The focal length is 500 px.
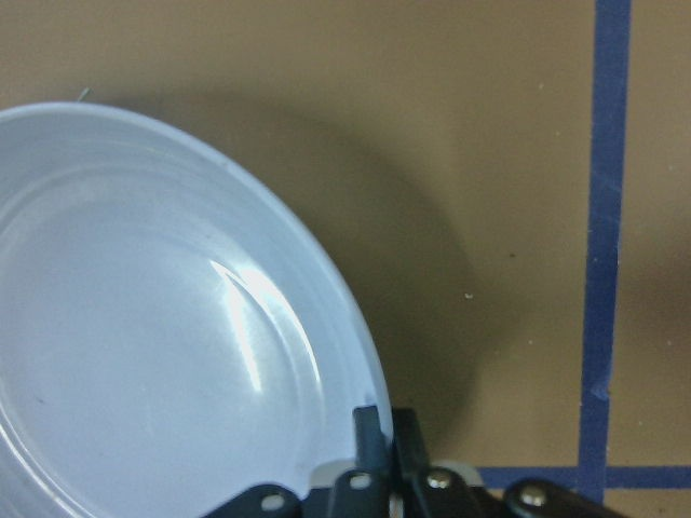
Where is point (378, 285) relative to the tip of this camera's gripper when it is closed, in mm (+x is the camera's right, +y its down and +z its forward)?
(-2, -50, 15)

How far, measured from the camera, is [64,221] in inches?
7.09

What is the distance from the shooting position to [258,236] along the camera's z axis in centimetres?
16.5

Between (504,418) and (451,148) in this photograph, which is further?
(504,418)

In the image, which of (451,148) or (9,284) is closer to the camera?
(451,148)

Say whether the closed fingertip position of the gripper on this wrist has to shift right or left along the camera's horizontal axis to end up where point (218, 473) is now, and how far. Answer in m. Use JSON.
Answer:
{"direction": "left", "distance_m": 0.064}

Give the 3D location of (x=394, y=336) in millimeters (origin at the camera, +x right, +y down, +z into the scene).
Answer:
(15, 29, 179)

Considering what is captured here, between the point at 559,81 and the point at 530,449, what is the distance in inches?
5.10

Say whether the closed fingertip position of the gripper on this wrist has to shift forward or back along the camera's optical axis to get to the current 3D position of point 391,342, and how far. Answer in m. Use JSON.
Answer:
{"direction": "forward", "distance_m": 0.020}

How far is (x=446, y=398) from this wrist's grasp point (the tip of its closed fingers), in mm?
34

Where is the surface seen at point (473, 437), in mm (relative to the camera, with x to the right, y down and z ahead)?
(45, 68, 186)

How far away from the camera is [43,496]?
21.0 cm

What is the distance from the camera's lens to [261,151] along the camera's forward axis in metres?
0.167

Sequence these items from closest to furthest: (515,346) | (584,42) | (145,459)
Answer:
1. (584,42)
2. (515,346)
3. (145,459)

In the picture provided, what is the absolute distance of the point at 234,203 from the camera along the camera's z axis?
6.40 inches

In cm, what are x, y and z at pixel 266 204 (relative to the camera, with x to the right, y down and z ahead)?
(-2.7, -1.6, 15.8)

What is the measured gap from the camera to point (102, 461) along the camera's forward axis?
0.207 metres

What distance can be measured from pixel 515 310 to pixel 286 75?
4.30 inches

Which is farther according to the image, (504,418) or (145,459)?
(145,459)

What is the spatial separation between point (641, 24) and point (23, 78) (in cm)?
19.9

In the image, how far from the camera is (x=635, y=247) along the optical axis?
161 millimetres

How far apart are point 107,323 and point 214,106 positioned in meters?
0.092

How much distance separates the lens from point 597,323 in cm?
16.9

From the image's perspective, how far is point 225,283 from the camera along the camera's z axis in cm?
17.7

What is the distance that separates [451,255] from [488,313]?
25 mm

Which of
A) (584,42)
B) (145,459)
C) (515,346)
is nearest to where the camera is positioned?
(584,42)
